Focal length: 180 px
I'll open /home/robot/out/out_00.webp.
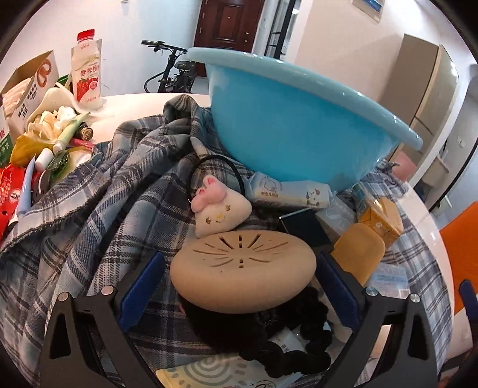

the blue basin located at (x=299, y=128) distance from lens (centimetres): 12
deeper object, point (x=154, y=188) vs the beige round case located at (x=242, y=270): point (x=154, y=188)
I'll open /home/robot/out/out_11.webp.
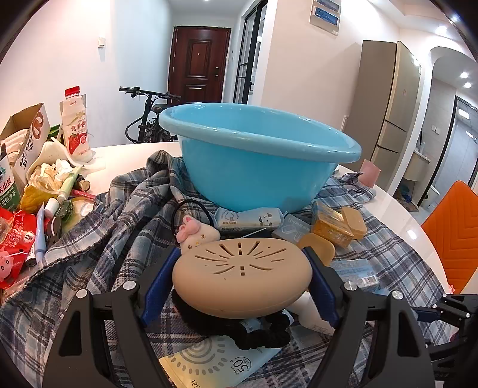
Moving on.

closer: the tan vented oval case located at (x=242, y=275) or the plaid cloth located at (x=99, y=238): tan vented oval case
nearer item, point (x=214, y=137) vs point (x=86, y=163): point (x=214, y=137)
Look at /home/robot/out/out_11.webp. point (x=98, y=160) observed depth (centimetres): 33
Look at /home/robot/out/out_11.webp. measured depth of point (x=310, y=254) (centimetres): 10
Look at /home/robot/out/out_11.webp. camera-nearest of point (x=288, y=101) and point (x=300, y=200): point (x=300, y=200)
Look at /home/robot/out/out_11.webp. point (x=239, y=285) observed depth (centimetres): 7
